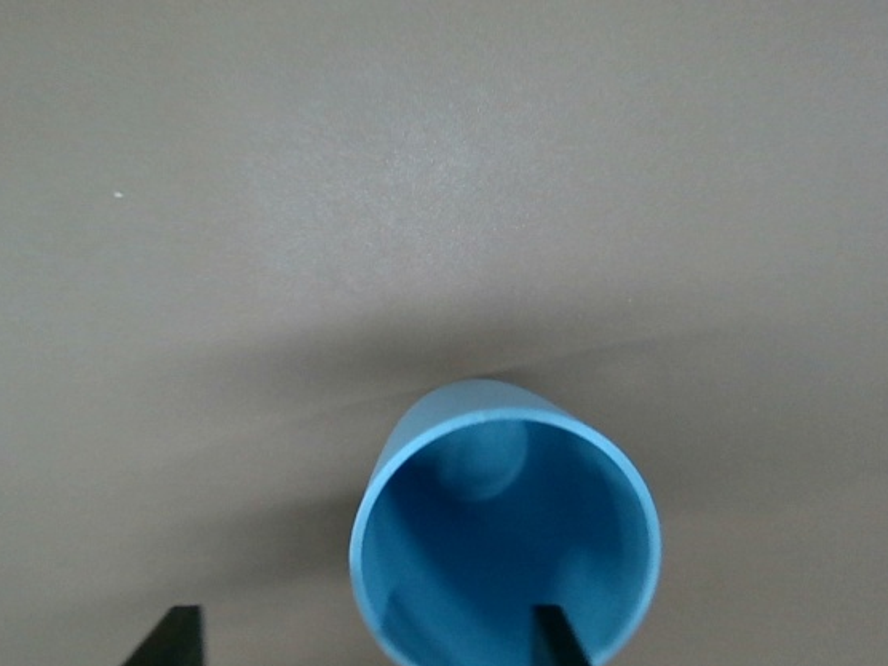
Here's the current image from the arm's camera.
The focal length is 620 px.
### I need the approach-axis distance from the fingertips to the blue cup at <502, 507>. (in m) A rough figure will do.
0.09m

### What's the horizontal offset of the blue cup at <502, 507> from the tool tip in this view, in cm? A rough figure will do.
5cm right

